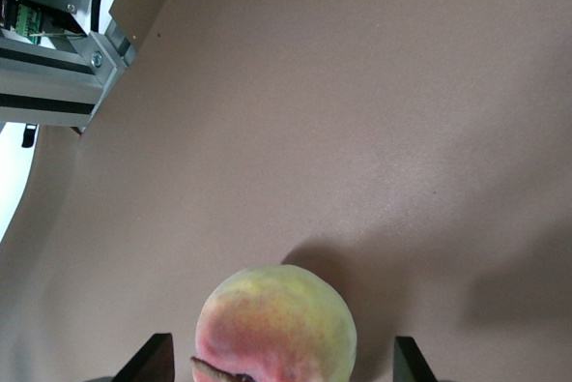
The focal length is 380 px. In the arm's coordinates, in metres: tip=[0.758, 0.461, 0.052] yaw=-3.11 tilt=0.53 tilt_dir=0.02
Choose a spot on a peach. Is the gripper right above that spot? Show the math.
Peach: at (275, 334)
Spot straight below the gripper: (287, 343)
Gap right in the image ≈ 0.002 m
Gap up in the image ≈ 0.010 m
Image right, in the arm's axes = (cos(yaw), sin(yaw)) = (cos(-3.11), sin(-3.11)) = (-1.000, -0.032)
Image up, in the arm's axes = (-sin(yaw), cos(yaw)) = (0.032, -1.000)
Move = gap right × image right + gap up × image up = 0.002 × (-1.000, -0.032) + 0.010 × (0.032, -1.000) = (-0.002, -0.010) m
Target = tip + move = (0.758, 0.461) + (-0.002, -0.010) = (0.756, 0.451) m
Length of the move = √((-0.002)² + (-0.010)²) = 0.010 m
Lined up (within 0.02 m)? 0.010 < 0.02, so yes
